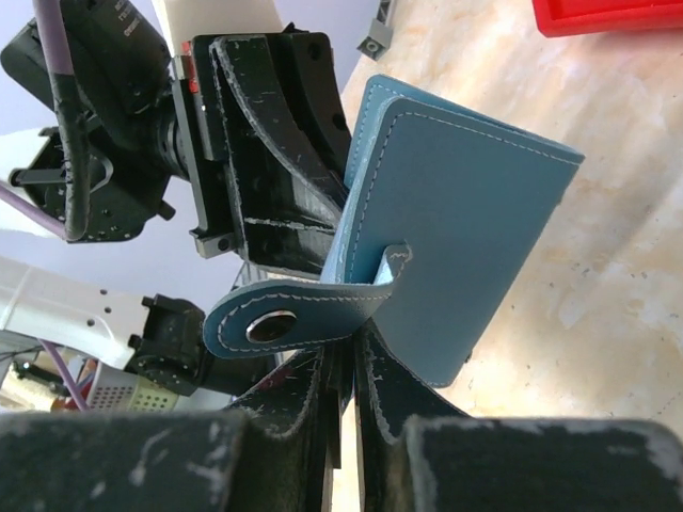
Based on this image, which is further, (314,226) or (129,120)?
(129,120)

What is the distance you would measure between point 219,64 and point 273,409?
0.513ft

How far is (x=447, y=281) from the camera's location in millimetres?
158

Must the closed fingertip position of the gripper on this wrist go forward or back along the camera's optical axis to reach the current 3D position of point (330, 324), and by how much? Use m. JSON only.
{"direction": "back", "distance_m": 0.045}

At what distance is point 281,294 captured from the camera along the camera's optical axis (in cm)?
9.2

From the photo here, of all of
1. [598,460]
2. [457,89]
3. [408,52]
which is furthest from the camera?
[408,52]

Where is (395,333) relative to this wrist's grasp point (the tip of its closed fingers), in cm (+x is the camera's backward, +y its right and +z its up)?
(-1.3, 1.7, -0.6)

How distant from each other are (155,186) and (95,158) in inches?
1.46

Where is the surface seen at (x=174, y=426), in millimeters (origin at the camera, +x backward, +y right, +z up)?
(-34, -12, -12)

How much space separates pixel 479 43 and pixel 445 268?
301mm

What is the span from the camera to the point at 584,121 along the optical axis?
250 mm

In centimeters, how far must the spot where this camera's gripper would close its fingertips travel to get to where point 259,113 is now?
9.4

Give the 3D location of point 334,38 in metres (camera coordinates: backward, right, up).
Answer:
(-0.677, -0.009, 0.318)

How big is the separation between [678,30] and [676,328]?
14.9cm

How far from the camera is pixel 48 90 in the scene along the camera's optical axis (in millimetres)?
251

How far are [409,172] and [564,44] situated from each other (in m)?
0.227

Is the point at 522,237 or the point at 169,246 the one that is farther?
the point at 169,246

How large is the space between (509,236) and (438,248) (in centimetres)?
2.7

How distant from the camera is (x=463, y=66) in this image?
39.1 centimetres

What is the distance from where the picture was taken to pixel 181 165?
254mm

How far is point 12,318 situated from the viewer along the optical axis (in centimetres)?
42.5

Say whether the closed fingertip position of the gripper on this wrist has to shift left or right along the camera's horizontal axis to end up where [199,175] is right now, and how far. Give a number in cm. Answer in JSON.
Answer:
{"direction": "left", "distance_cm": 6.6}

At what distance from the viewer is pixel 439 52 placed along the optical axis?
442 mm

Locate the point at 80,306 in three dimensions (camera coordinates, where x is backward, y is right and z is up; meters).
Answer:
(-0.448, -0.249, -0.049)

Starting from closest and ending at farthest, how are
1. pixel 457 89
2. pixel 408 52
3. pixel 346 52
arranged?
pixel 457 89 → pixel 408 52 → pixel 346 52

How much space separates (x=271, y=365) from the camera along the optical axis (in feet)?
1.760
